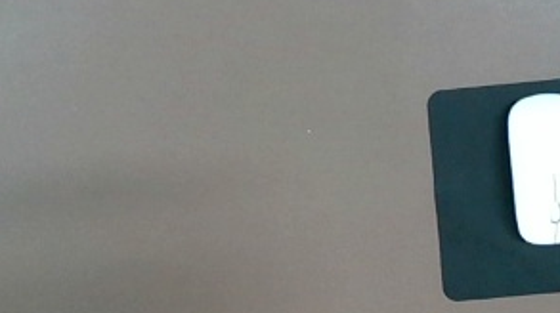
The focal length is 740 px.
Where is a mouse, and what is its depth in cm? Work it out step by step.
Position in the image: (547, 126)
Edges: (545, 93), (557, 243)
Size in pixels = √((557 - 545)² + (243 - 93)²) = 150 px
Real size ≈ 11.2 cm
Depth = focal length · real size / size in pixels = 740 · 11.2 / 150 = 55.3 cm
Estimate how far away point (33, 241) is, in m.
0.577
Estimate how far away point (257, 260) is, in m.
0.572
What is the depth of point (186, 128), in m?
0.563
